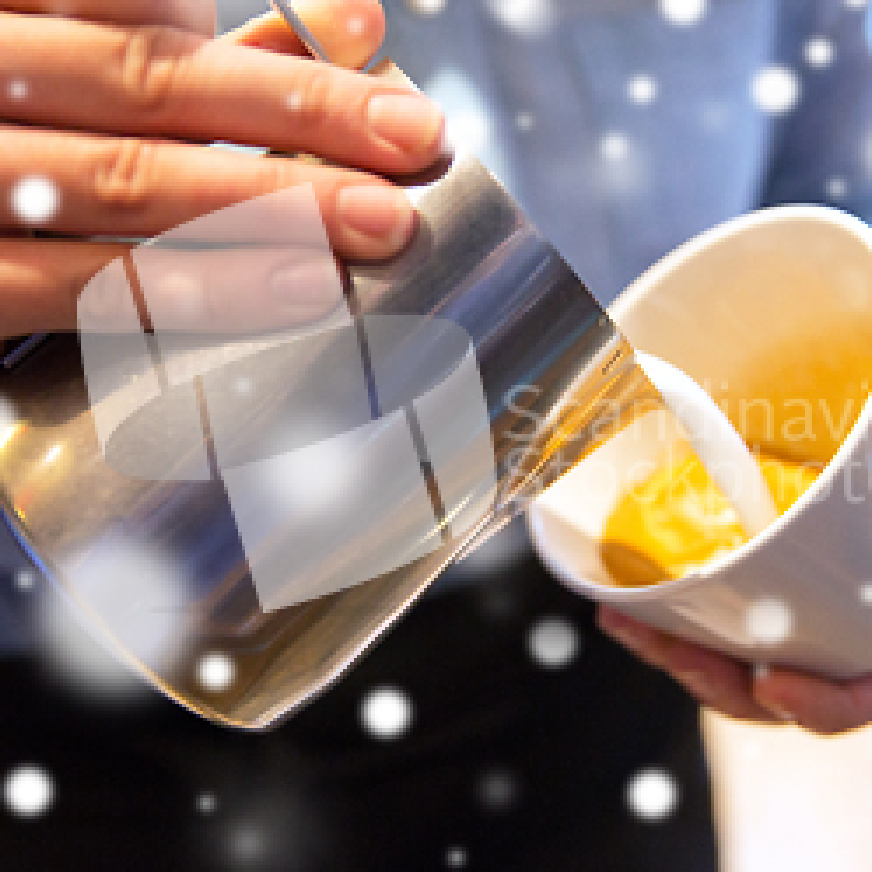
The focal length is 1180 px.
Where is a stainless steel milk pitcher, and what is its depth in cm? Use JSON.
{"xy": [302, 443], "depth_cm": 15.9}
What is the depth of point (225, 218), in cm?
15.2
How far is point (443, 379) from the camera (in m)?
0.163
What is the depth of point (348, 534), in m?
0.167
